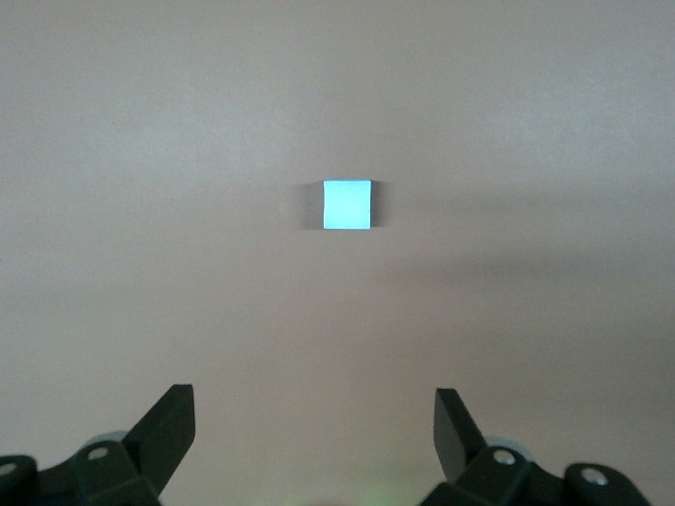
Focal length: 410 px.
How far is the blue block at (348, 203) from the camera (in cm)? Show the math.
Actual size ≈ 6.4 cm
Endpoints: (348, 180), (348, 229)
Size in the image = 229 - 180 = 49 px
Distance from the camera = focal length × actual size / size in the image = 410 × 6.4 / 49 = 53.6 cm
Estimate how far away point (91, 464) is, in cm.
10.0
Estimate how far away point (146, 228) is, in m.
0.593
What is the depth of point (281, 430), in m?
0.649
